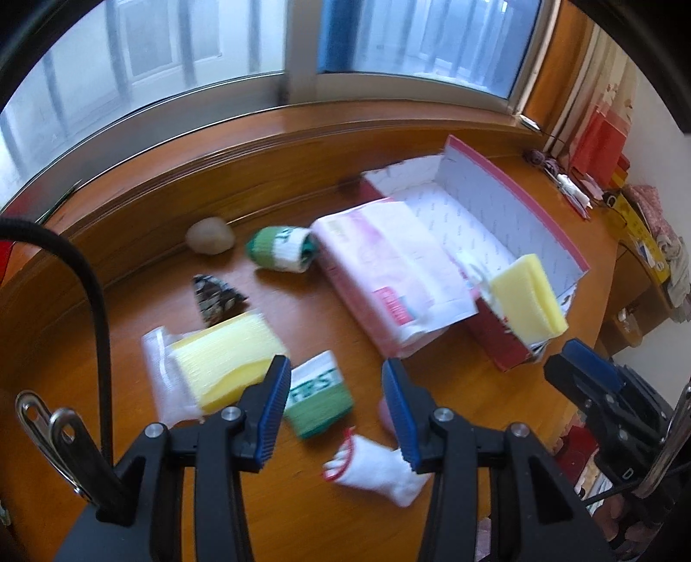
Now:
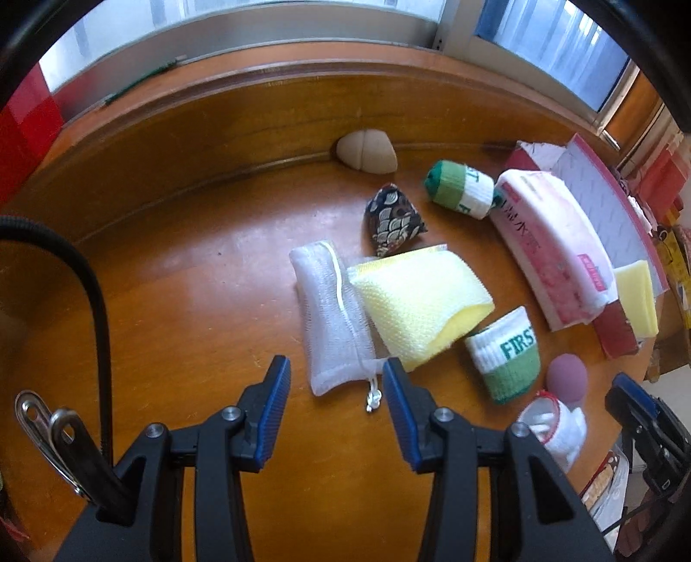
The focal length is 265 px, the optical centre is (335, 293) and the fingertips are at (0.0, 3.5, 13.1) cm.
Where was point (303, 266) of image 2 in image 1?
[145, 349]
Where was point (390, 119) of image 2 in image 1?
[231, 198]
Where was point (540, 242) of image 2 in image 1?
[347, 284]
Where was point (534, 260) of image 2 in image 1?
[352, 301]
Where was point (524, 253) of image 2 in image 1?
[346, 296]
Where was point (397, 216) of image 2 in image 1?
[207, 298]
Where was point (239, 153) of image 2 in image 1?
[124, 259]
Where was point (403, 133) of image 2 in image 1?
[245, 206]
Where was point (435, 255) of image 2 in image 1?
[234, 323]
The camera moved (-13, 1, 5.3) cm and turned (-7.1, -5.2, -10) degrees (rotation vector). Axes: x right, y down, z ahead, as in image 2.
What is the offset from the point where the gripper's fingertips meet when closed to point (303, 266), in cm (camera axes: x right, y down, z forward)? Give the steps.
Same point in image 1: (145, 349)
Lens distortion: too large to triangulate
Depth by eye ≈ 14.9 cm
Right of the camera = (x − centre x) × depth / focal length = (303 − 335) × 14.9 / 265 = -1.8 cm
Down from the camera = (y − centre y) × depth / focal length = (266 − 293) × 14.9 / 265 = -1.5 cm
Offset = (right, down, depth) − fingertips = (-1.8, -1.5, 14.9) − (0.0, 3.5, 13.1) = (-1.8, -5.0, 1.8) cm
Is that point where the fingertips would close? no
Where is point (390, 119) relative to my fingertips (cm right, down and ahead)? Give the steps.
Same point in image 1: (231, 198)
Lens distortion: too large to triangulate
Depth by eye ≈ 20.7 cm
Right of the camera ≈ 5.2 cm
Down from the camera ≈ -16.5 cm
Offset = (right, down, depth) − fingertips = (5.2, -16.5, 20.7) − (0.0, 3.5, 13.1) = (5.2, -20.0, 7.6) cm
Is that point where the fingertips would close? no
